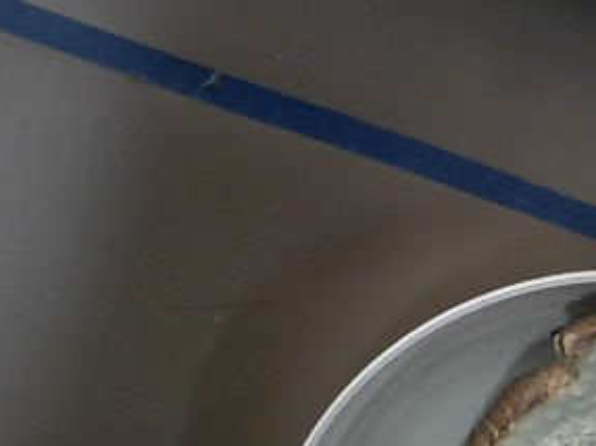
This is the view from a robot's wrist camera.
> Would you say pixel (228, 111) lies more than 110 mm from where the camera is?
yes
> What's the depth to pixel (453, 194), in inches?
around 10.3 in
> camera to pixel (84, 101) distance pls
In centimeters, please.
around 25.7 cm
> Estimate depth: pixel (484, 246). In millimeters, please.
around 266 mm
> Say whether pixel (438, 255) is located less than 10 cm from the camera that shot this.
no
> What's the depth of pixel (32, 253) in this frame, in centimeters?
around 26.5 cm
